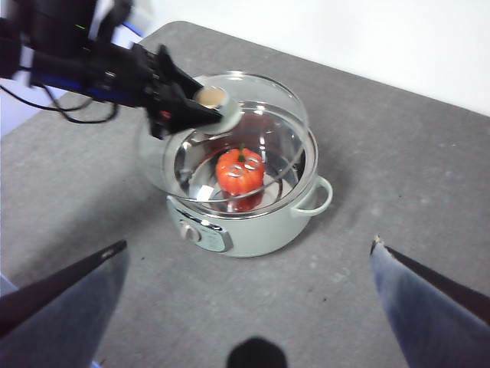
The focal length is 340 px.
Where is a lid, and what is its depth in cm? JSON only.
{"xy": [253, 103], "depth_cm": 57.1}
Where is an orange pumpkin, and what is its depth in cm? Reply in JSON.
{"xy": [239, 172], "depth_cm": 53.6}
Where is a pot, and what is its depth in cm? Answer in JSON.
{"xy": [253, 225], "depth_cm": 46.9}
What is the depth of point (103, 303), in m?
0.108
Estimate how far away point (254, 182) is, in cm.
54.3
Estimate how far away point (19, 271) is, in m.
0.570
